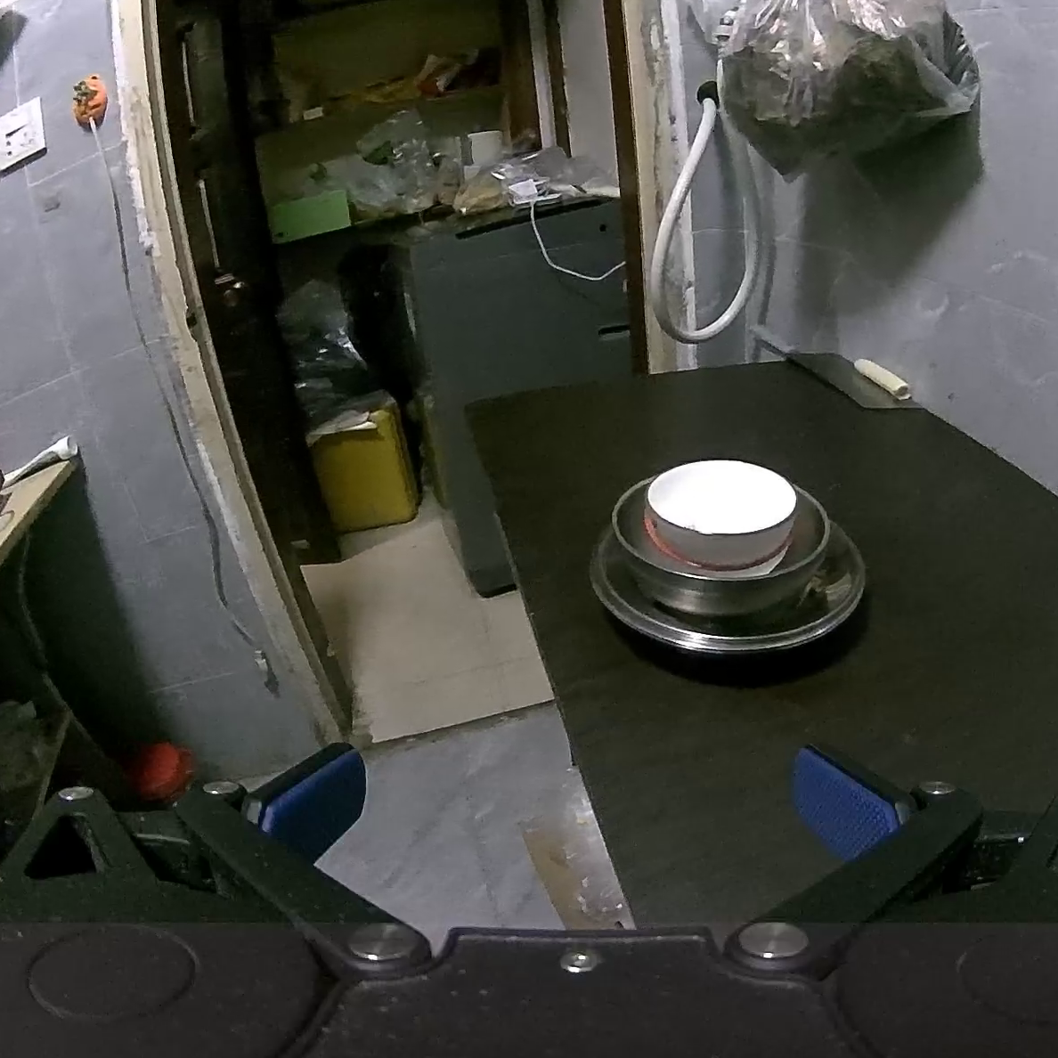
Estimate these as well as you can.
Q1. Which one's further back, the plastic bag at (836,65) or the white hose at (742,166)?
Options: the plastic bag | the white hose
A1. the white hose

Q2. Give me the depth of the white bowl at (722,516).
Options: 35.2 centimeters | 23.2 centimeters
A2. 35.2 centimeters

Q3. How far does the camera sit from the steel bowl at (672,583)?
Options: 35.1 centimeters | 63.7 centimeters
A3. 35.1 centimeters

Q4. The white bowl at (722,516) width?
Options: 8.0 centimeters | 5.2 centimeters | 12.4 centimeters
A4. 8.0 centimeters

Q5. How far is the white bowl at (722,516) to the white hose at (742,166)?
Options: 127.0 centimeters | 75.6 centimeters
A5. 75.6 centimeters

